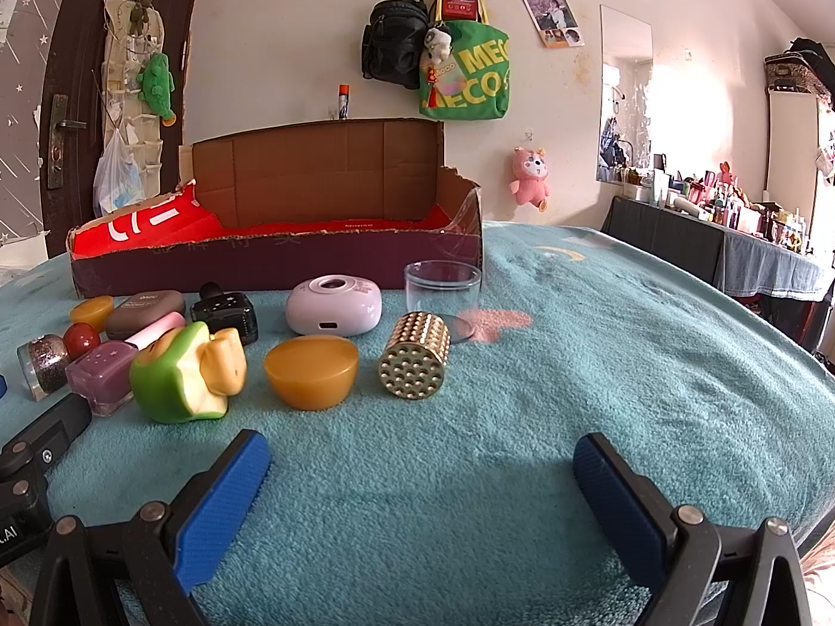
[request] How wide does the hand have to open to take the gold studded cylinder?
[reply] 0.9 inches
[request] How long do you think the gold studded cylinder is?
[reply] 1.4 inches
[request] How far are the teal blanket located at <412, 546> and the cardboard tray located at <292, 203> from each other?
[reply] 18.4 inches
